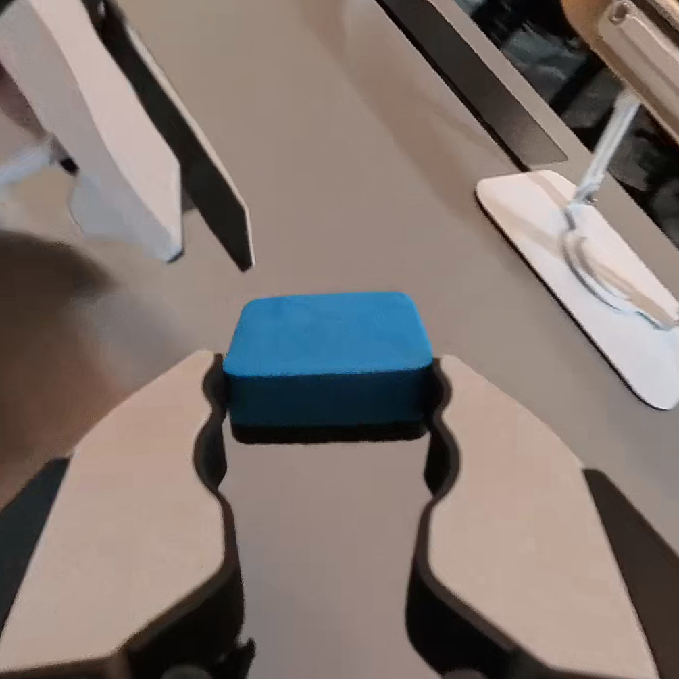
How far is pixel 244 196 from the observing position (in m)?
0.31

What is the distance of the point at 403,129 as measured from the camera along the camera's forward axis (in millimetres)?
449

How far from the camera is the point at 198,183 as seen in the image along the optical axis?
200 millimetres

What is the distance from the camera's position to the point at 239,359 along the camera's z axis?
5.08 inches

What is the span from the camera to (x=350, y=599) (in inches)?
7.93

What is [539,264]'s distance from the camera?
16.59 inches

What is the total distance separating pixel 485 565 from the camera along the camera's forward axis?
73mm
